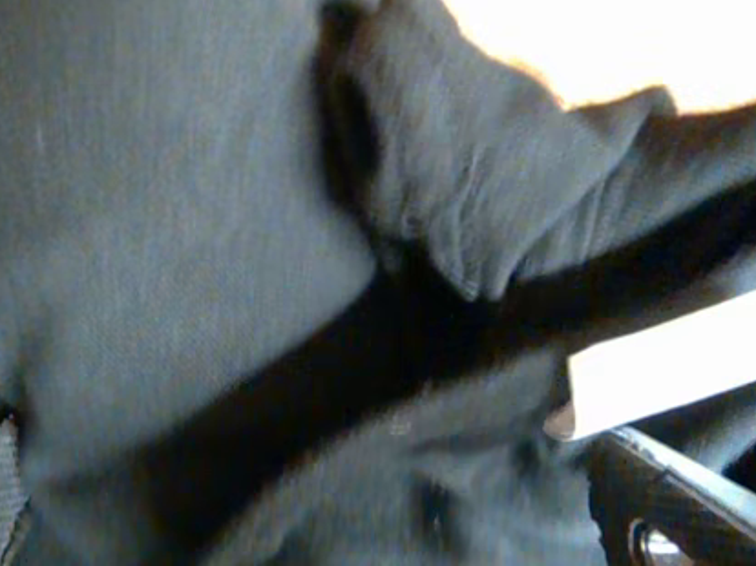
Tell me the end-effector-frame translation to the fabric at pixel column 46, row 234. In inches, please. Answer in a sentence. In the tool frame, the fabric at pixel column 46, row 234 is offset from the fingertips by 1.8 inches left, 1.0 inches up and 1.0 inches forward.
